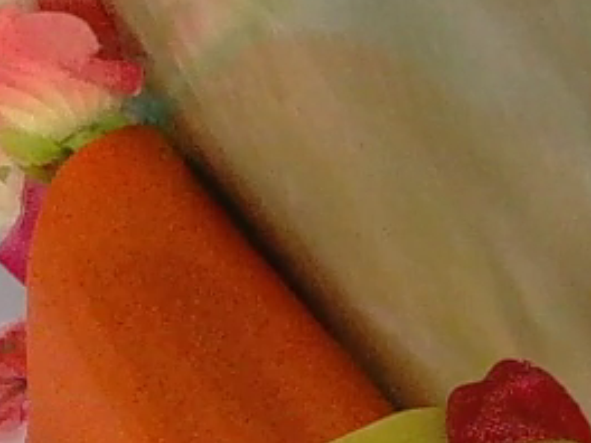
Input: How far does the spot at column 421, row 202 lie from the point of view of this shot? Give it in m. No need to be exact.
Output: 0.12m from the camera.
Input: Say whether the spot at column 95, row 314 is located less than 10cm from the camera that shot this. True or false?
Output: False
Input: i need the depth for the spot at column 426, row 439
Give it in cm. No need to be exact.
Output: About 8cm from the camera.
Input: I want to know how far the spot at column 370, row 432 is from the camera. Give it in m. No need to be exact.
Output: Looks like 0.09m.
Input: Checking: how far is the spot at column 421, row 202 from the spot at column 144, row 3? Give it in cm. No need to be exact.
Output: Around 12cm, point to point.
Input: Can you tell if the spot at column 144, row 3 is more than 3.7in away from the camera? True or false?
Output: True
